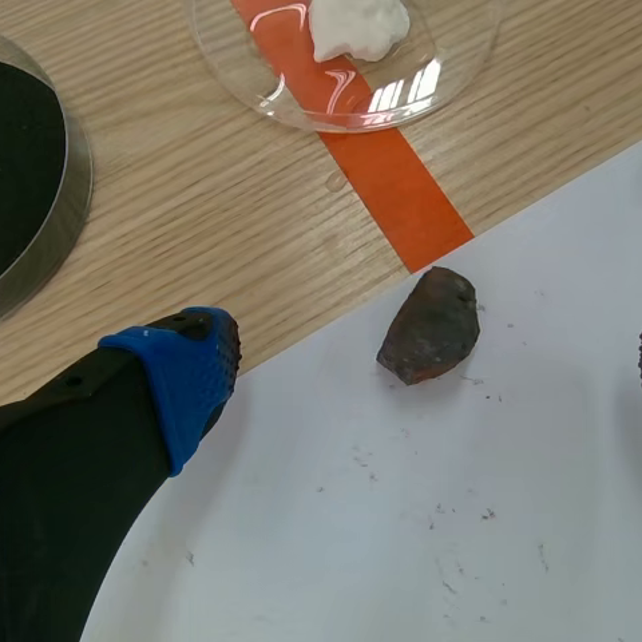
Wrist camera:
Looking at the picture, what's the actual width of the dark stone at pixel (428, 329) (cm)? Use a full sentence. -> To grasp the dark stone at pixel (428, 329), the gripper must open about 1.9 centimetres.
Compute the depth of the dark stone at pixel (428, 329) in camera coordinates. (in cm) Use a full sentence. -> Along the camera's viewing axis, the dark stone at pixel (428, 329) is 11.1 centimetres out.
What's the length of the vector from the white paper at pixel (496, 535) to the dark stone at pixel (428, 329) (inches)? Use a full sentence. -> The segment joining the white paper at pixel (496, 535) and the dark stone at pixel (428, 329) has a length of 2.0 inches.
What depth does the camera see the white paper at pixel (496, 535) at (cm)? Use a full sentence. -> The z-distance from the camera to the white paper at pixel (496, 535) is 12.0 centimetres.
